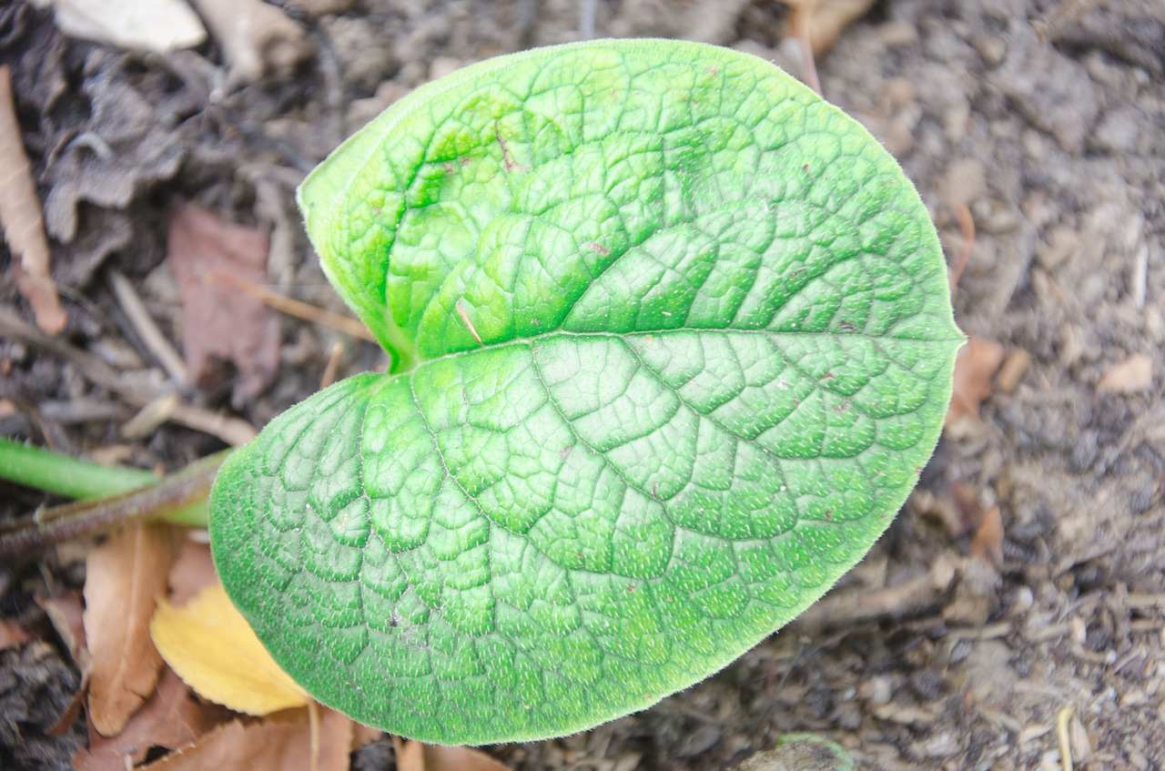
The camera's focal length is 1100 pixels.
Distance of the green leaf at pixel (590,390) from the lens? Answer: 0.165 m.
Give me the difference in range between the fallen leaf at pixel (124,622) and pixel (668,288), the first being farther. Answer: 0.047 m.
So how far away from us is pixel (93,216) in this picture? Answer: 0.232 m.
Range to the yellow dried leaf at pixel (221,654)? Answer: 0.205 m.
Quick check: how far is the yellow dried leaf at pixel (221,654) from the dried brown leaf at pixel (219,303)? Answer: 0.074 m.
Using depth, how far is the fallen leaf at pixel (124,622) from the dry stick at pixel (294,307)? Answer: 0.071 m.
